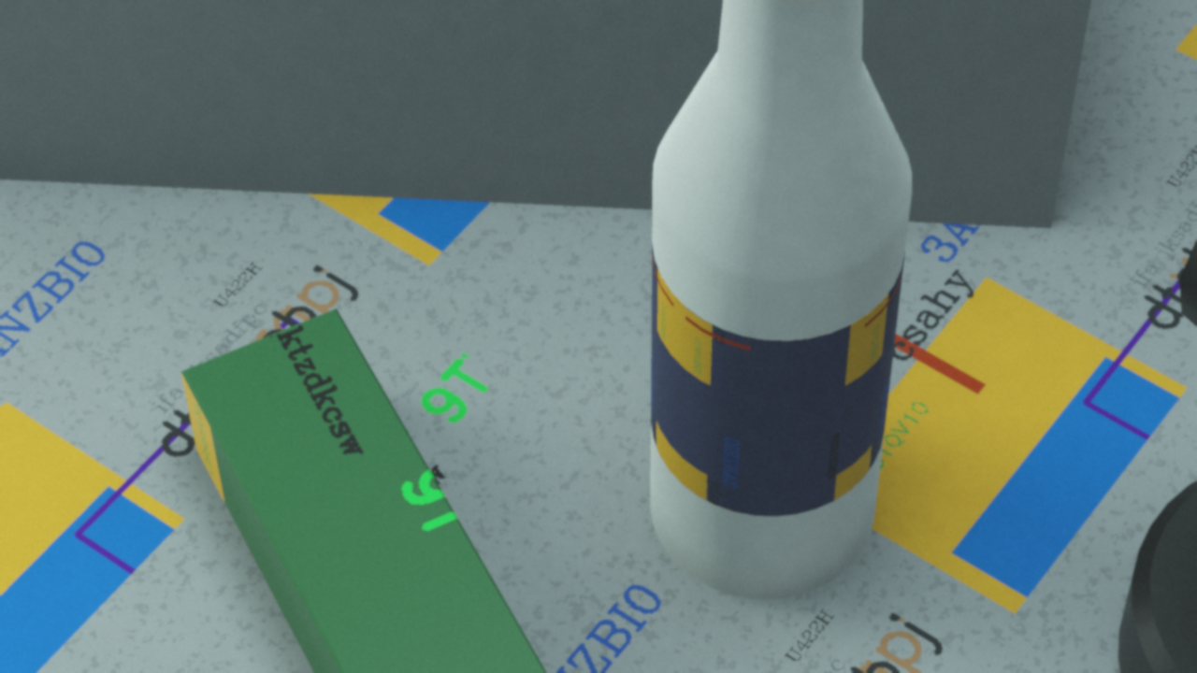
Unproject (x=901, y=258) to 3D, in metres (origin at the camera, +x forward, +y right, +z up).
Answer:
(0.723, 0.071, 0.018)

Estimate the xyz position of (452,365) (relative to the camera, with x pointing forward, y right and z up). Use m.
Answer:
(0.854, -0.040, -0.008)

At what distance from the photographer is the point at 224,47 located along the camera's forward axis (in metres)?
0.841

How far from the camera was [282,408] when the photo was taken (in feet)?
2.623

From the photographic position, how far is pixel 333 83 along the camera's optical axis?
850mm

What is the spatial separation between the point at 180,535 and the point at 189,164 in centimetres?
11.9

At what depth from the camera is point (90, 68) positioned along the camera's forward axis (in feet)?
2.795

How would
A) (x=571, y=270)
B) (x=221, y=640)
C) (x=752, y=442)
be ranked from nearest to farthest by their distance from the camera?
(x=752, y=442) → (x=221, y=640) → (x=571, y=270)

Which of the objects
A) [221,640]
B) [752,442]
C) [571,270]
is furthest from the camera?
[571,270]

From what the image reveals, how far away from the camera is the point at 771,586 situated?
0.804 metres

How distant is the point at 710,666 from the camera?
0.797 meters

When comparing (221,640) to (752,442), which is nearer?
(752,442)

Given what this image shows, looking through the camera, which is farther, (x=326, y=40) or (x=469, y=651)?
(x=326, y=40)

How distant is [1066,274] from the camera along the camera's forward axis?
2.857ft

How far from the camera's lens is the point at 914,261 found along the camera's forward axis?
0.874m

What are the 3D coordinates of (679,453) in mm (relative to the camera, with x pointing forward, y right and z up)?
(773, 20, -29)

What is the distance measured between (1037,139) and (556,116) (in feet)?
0.435

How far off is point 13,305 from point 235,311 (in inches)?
2.46

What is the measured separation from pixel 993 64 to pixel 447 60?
14.7cm

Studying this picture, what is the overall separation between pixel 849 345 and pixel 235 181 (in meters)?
0.235

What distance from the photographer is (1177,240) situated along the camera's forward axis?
2.879 ft

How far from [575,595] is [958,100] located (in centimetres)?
17.0
